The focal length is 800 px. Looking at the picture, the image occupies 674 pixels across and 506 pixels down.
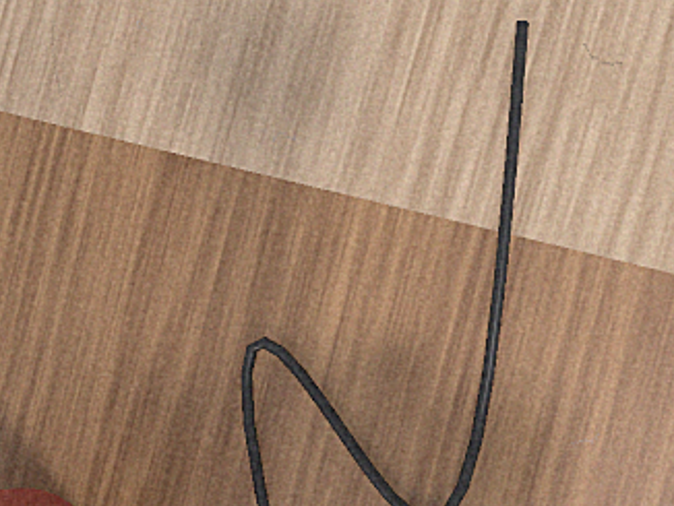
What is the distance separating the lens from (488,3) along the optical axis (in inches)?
9.12

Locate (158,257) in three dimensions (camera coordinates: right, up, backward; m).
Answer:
(-0.055, -0.001, -0.250)

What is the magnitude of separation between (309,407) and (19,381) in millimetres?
95

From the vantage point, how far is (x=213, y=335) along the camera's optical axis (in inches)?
9.59

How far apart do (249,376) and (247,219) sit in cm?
4.7

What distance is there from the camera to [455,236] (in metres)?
0.228

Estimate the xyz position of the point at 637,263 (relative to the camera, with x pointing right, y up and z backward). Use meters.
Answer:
(0.083, -0.003, -0.215)

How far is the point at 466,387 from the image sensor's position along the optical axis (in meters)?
0.223

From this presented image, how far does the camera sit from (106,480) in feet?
0.815

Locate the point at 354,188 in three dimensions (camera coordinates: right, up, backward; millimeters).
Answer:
(5, 19, -237)

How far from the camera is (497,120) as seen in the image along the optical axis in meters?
0.228

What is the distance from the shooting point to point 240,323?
0.242 metres

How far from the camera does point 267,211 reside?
24.3 cm

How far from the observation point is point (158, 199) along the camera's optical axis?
25.2cm
